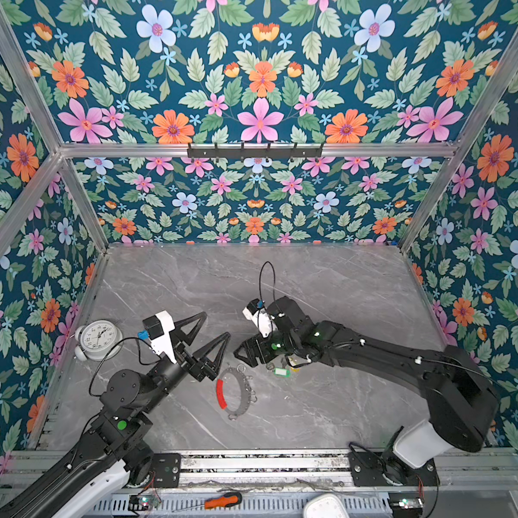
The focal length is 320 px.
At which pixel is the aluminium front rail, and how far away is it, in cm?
(309, 469), 76.8 cm
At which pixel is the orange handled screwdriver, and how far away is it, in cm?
(228, 499), 70.3 cm
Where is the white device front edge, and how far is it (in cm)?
(325, 505), 68.7 cm
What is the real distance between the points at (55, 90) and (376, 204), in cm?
104.8
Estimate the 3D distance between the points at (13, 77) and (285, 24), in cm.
67.2
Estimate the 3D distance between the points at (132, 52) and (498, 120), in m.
0.95
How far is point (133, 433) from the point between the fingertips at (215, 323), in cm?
24.1
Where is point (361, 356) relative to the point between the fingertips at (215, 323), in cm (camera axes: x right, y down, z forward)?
26.1, 4.6, -8.0
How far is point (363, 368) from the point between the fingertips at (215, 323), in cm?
28.7
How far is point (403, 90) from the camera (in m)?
0.84
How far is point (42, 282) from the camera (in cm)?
92.3
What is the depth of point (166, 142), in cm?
94.2
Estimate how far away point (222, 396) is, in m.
0.87
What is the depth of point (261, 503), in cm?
71.8
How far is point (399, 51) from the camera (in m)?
0.77
